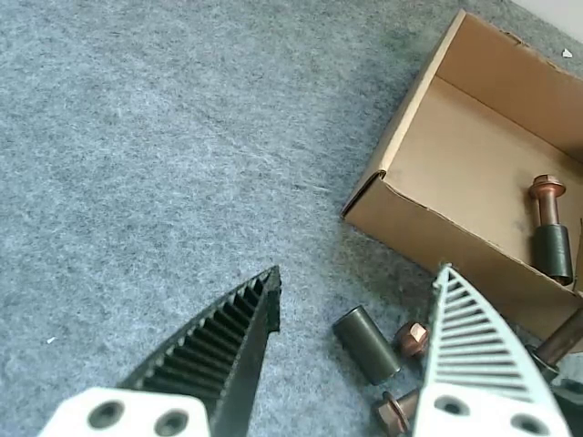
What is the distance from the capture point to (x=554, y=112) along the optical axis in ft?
0.915

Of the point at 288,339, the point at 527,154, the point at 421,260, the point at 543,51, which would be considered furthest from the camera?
the point at 543,51

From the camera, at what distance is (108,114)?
225mm

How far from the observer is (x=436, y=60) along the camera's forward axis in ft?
0.774

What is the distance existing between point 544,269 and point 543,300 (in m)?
0.045

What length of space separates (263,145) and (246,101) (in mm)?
33

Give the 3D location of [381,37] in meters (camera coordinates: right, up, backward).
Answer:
(0.067, 0.135, -0.311)

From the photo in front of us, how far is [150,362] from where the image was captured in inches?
3.45

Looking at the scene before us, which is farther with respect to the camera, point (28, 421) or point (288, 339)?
point (288, 339)

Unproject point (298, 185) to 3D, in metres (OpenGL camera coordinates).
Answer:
(0.003, 0.019, -0.235)

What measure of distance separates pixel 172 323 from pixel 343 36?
232 mm

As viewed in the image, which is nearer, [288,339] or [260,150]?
[288,339]

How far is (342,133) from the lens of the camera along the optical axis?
0.261 meters

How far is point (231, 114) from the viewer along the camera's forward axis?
0.246 metres

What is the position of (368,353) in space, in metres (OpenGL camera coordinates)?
(0.035, -0.063, -0.190)

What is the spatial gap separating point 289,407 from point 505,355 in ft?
0.389

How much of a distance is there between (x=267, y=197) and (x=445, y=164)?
12.2cm

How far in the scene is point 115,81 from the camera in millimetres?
236

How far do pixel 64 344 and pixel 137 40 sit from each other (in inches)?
7.09

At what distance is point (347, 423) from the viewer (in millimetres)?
187

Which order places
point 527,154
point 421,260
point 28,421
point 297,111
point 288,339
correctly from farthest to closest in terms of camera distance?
point 527,154, point 297,111, point 421,260, point 288,339, point 28,421

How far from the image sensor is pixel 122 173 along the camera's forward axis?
21.2 cm

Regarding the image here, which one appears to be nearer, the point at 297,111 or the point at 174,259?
the point at 174,259
